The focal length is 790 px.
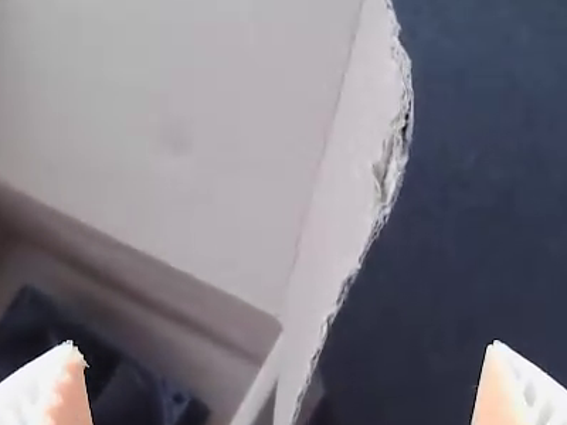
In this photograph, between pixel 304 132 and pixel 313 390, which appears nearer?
pixel 304 132

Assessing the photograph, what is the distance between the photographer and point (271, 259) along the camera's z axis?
0.777 feet

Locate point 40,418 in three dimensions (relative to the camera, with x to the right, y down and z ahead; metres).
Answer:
(-0.039, 0.033, 0.116)

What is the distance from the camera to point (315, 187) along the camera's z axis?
0.715 ft

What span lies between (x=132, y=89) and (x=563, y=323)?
20.4cm

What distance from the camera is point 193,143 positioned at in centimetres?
23.5

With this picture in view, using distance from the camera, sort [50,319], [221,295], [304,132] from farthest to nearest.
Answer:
1. [50,319]
2. [221,295]
3. [304,132]

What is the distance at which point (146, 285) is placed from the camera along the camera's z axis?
30.2 centimetres

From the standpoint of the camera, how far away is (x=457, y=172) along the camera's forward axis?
35.5 centimetres

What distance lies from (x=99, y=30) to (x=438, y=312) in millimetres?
183

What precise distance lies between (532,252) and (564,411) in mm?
225

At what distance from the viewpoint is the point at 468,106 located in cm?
37.1

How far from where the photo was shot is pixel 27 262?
1.172 ft

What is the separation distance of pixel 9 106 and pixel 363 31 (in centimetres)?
14.1

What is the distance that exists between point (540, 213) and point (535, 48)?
0.098 m

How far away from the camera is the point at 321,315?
0.154m

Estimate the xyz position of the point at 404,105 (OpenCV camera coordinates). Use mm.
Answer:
(21, -18, 131)

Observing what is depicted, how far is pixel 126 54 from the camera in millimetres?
235

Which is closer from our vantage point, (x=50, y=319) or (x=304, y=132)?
(x=304, y=132)

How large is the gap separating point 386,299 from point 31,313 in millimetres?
151

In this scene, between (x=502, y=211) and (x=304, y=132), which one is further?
(x=502, y=211)

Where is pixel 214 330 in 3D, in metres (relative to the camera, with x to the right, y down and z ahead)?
(-0.027, 0.047, 0.309)

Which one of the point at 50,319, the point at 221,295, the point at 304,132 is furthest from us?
the point at 50,319
